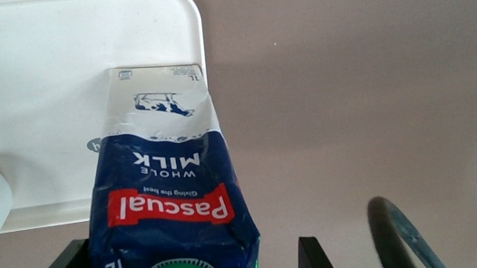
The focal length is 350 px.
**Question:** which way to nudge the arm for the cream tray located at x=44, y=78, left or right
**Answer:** left

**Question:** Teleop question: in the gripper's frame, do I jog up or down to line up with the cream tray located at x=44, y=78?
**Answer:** up

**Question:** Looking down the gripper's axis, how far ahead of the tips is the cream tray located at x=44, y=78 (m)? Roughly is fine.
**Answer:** 0.14 m

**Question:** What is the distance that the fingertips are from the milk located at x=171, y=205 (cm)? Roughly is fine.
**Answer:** 3 cm

